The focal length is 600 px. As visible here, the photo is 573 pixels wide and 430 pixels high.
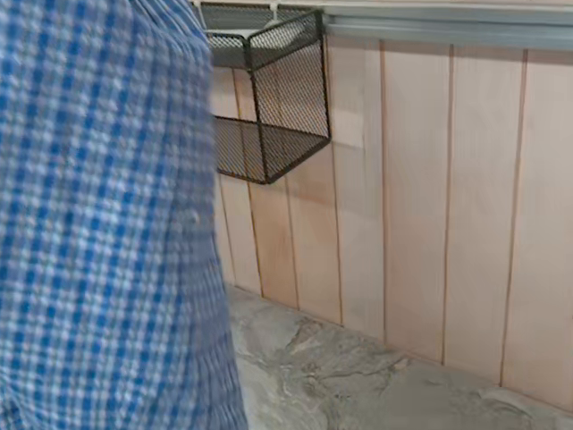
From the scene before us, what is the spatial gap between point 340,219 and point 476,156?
0.196 meters

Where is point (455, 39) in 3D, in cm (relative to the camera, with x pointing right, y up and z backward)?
(14.4, 14.1, -50.5)

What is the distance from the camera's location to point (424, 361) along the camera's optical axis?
2.294 feet

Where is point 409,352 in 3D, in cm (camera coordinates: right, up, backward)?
(15.3, -16.0, -74.9)

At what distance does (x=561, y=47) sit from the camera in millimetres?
456

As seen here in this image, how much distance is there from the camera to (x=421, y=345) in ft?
2.405

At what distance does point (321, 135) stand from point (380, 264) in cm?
16.2

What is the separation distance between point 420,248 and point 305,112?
19.8 cm

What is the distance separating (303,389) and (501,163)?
0.322 m

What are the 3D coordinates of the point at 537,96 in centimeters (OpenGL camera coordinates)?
(22.5, 10.1, -53.2)

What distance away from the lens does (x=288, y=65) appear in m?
0.683

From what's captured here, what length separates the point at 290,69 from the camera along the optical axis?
68.4cm

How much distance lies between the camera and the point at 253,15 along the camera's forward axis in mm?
621

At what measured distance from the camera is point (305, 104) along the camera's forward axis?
2.273 ft

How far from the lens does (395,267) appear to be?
71.0 cm

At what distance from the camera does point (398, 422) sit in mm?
634
